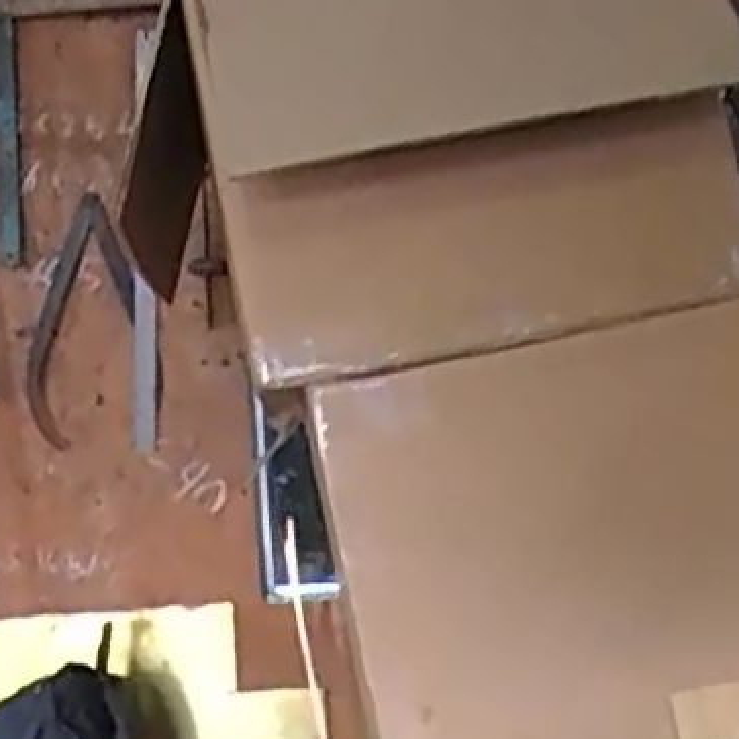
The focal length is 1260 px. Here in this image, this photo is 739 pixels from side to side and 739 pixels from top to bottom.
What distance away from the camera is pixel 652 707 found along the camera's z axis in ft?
3.718

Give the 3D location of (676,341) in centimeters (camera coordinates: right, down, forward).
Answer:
(30.1, -2.7, 121.7)

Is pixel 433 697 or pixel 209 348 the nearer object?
pixel 433 697

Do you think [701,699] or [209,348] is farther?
[209,348]

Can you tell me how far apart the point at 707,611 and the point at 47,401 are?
1036 millimetres

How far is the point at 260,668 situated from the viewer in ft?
6.013

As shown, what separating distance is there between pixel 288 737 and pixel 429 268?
2.912 ft

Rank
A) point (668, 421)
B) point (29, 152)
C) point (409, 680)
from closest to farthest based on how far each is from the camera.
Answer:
point (409, 680) < point (668, 421) < point (29, 152)

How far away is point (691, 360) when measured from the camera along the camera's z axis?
1229 mm

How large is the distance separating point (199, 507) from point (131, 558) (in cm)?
11.9

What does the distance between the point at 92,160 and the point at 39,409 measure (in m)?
0.368

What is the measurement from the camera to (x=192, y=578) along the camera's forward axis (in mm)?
1851

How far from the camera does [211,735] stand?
1829 mm

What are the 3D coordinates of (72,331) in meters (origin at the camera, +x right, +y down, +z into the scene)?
(-0.421, -0.055, 1.823)

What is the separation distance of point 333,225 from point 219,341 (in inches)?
23.71

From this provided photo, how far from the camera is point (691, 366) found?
1226 mm

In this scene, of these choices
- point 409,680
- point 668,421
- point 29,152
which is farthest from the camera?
point 29,152

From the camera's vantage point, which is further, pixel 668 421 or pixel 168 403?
pixel 168 403

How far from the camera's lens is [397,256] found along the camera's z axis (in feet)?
4.009

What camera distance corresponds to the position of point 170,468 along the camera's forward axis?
1.850m

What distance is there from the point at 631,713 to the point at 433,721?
7.06 inches

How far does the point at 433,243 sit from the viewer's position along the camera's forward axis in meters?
1.221

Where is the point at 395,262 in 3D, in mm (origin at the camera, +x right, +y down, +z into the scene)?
(25, -104, 1224)
